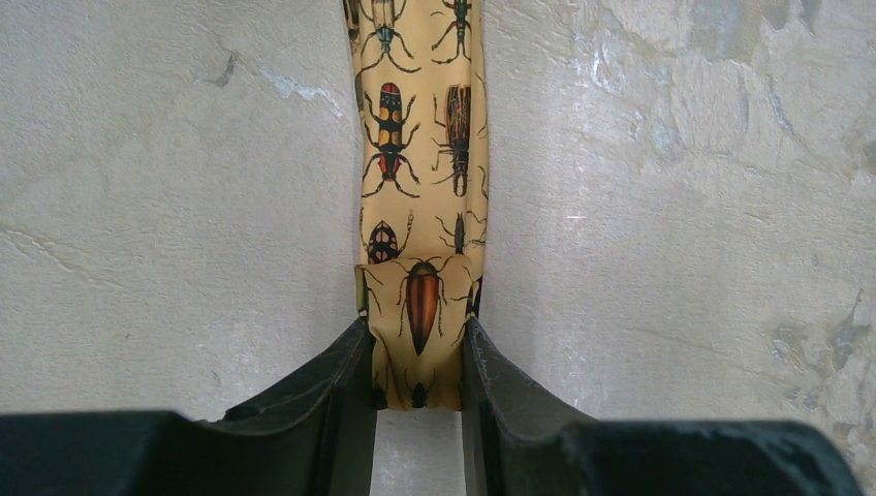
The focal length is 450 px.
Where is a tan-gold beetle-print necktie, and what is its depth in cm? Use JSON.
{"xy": [414, 36], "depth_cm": 14.1}
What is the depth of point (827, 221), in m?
0.162
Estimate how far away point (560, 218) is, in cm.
15.7
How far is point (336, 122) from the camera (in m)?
0.150
